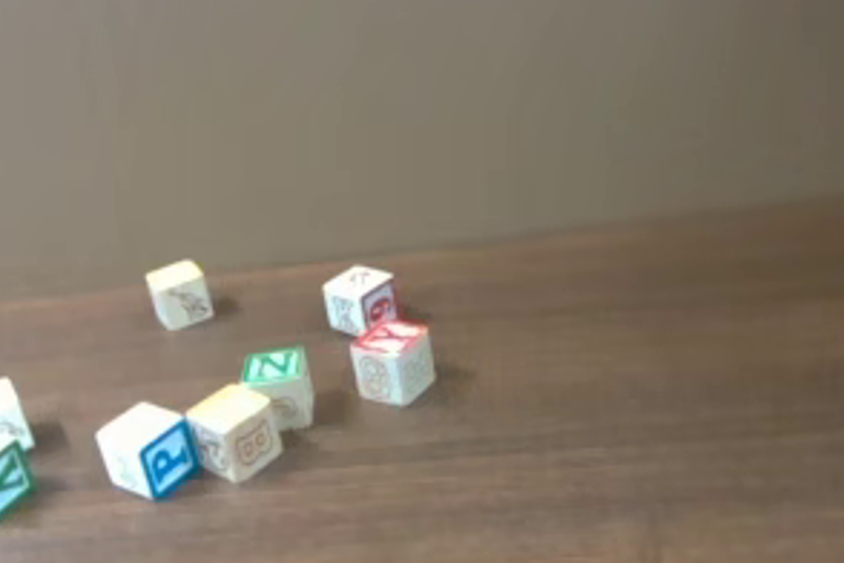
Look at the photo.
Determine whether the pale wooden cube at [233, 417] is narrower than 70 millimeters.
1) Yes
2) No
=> 1) Yes
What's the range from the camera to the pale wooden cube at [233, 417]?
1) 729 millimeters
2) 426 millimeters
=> 2) 426 millimeters
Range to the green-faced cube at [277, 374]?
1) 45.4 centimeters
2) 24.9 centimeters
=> 1) 45.4 centimeters
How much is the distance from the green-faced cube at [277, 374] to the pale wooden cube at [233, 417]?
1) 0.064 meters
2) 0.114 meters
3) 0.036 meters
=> 3) 0.036 meters
